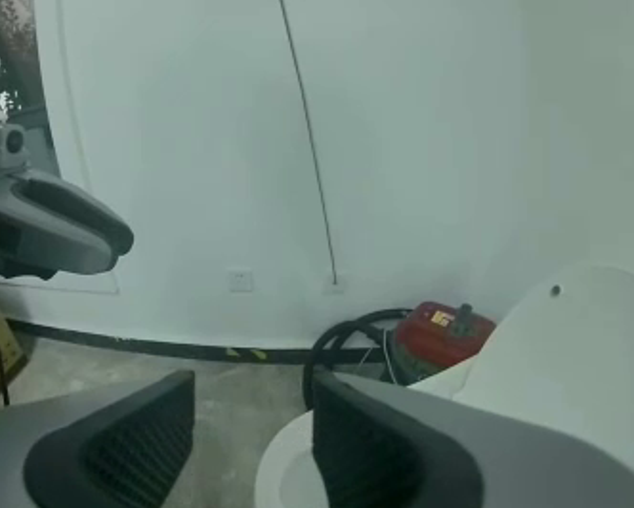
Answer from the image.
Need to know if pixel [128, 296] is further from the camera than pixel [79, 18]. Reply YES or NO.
YES

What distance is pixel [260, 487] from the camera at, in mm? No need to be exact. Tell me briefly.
I'd estimate 433 mm.

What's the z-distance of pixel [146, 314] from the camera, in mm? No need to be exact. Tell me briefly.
Close to 1043 mm.

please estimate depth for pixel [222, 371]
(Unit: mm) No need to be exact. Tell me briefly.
I'd estimate 1116 mm.

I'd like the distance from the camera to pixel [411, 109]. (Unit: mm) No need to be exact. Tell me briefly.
About 810 mm.

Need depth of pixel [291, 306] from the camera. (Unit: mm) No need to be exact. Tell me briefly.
About 1081 mm.

